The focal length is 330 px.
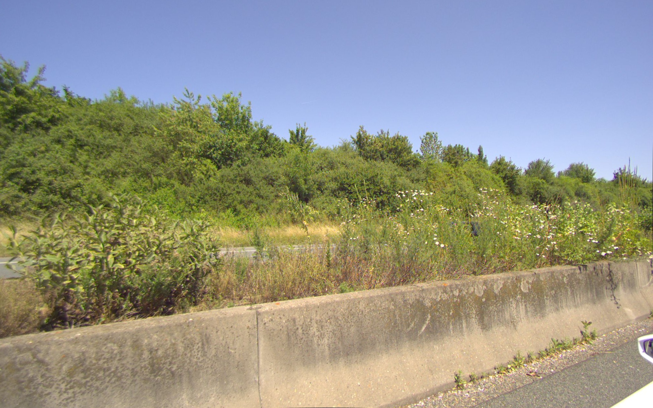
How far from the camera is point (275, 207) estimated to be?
87.1ft

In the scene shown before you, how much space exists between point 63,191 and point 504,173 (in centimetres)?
4784

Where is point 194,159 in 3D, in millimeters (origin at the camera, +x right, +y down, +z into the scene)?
(-10081, -3342, 24991)

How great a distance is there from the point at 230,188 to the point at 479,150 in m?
37.5

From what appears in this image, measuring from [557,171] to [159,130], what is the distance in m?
69.2

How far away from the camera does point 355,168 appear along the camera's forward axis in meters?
31.0

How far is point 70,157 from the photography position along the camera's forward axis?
2091 centimetres

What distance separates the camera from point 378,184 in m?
30.2

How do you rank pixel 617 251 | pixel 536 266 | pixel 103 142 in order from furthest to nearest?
pixel 103 142
pixel 617 251
pixel 536 266

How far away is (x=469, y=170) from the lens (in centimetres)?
4136

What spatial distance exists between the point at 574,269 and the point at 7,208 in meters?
24.7

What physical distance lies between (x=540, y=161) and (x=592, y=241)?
2309 inches

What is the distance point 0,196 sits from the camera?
17.7 metres

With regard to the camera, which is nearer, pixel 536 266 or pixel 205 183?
pixel 536 266

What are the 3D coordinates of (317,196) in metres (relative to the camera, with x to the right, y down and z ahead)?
(-0.97, -0.84, 28.89)

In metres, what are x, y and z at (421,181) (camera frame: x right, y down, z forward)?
(9.90, -2.58, 36.02)

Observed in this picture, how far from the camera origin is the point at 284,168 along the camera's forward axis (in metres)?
28.1

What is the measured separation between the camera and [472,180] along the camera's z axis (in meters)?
40.0

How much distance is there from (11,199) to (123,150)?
670 cm

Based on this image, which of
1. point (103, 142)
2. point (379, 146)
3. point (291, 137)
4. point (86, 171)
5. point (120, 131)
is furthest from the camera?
point (291, 137)

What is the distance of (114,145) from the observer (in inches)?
926

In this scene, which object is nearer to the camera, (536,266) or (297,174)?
(536,266)

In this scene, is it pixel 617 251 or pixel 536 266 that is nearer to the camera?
pixel 536 266
